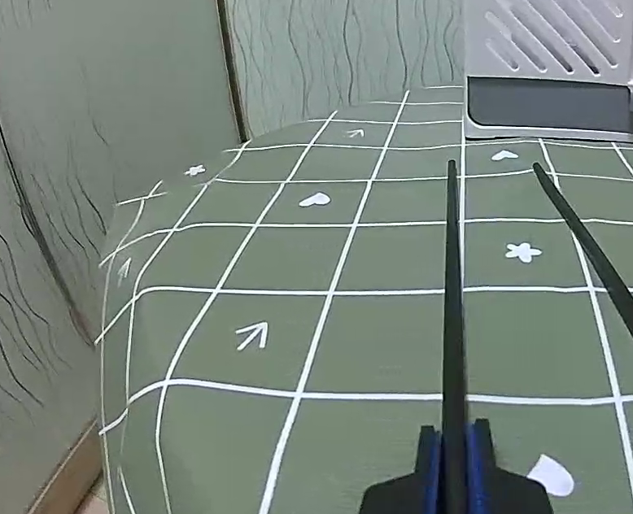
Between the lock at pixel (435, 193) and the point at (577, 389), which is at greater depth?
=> No lock in this image
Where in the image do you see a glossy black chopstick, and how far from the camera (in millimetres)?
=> (452, 305), 170 mm
